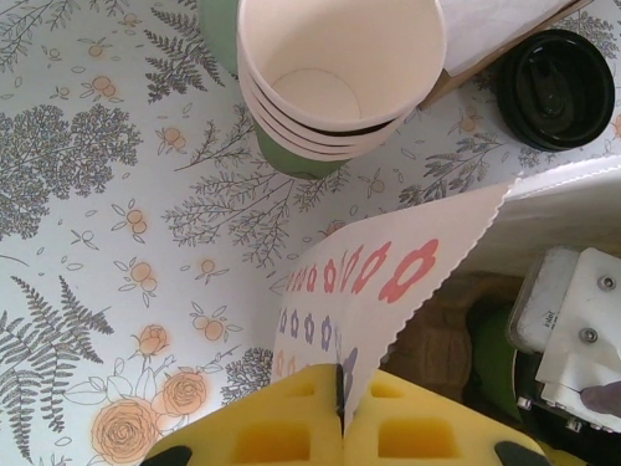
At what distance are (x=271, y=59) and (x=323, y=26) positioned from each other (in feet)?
0.108

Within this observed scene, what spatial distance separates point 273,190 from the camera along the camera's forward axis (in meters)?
0.342

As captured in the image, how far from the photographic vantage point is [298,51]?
0.898 ft

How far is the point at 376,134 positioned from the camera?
0.216 meters

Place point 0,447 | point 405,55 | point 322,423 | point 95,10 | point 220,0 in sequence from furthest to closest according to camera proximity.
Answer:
point 95,10 > point 0,447 > point 220,0 > point 405,55 > point 322,423

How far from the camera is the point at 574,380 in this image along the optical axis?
6.10 inches

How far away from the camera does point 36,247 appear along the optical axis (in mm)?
318

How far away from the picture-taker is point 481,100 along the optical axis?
37.1 cm

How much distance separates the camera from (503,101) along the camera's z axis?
1.148 feet

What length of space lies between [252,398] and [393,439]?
0.023m

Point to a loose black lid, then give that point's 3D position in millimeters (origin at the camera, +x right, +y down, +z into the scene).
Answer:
(557, 87), at (192, -113, 362)

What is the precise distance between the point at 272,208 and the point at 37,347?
0.172 m

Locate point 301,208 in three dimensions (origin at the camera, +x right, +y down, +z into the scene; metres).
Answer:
(-0.006, -0.018, 0.343)

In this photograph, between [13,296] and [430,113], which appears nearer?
[13,296]

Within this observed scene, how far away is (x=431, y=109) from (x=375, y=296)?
30.7 centimetres

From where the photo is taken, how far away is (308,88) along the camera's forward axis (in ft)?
0.963

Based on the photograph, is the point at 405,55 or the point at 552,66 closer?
the point at 405,55

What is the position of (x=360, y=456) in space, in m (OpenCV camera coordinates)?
(0.006, 0.029, 0.063)
